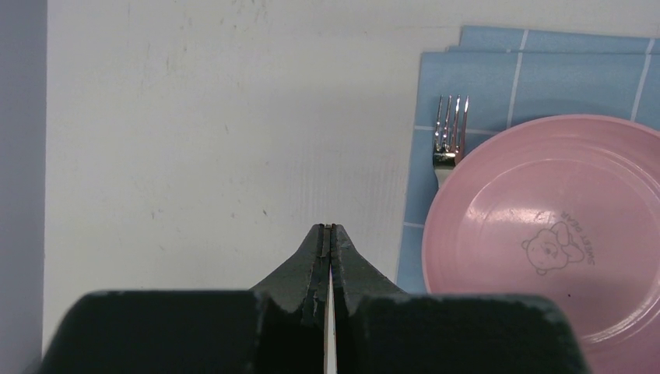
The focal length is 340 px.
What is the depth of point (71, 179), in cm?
38.9
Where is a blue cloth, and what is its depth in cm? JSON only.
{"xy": [590, 74], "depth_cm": 24.5}
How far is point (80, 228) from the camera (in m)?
0.390
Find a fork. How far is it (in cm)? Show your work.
Position in the image: (450, 135)
Opposite edges: (434, 140), (465, 142)
Span in pixels = √((465 − 434)² + (142 − 140)²) = 31 px
True span ≈ 2.5 cm
Depth = focal length × true span ÷ span in pixels = 340 × 2.5 ÷ 31 = 27.4 cm
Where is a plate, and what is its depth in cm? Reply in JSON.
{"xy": [542, 227], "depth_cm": 25.6}
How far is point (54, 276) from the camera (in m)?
0.404
